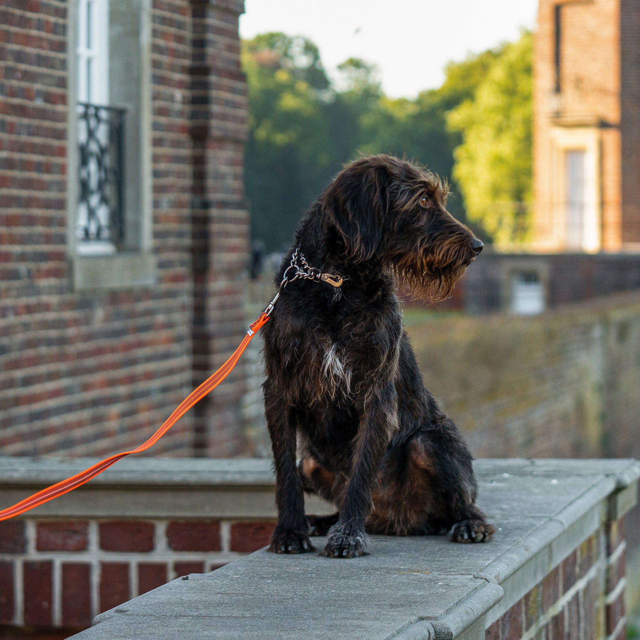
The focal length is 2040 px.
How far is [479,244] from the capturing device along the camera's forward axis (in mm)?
6206

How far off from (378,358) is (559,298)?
51.9 meters

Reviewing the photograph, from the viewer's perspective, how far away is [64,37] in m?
11.9

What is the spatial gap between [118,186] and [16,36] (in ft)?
8.38

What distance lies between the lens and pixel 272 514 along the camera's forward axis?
7.25m

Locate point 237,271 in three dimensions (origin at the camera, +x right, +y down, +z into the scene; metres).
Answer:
(-0.63, -0.37, 15.79)

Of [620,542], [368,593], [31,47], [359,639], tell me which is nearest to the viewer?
[359,639]

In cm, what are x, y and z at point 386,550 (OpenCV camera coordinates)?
(20, 71, 627)

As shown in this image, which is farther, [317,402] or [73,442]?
[73,442]

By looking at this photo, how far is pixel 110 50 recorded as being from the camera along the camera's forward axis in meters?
13.5

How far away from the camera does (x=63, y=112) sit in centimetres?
1201

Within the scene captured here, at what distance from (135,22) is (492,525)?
25.0ft

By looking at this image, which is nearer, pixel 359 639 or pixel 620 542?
pixel 359 639

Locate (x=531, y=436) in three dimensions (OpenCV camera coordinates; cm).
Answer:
(269, 147, 2593)

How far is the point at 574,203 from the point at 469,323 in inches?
1747

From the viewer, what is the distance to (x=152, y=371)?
14.1m

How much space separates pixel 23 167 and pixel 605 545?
4781 mm

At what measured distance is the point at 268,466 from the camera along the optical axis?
774cm

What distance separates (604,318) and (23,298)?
70.9 ft

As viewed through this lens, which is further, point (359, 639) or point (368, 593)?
point (368, 593)

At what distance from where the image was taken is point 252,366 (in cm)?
1702

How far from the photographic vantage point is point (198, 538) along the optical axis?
728 centimetres

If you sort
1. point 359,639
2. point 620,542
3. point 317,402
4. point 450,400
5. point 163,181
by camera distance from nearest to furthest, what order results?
point 359,639 → point 317,402 → point 620,542 → point 163,181 → point 450,400
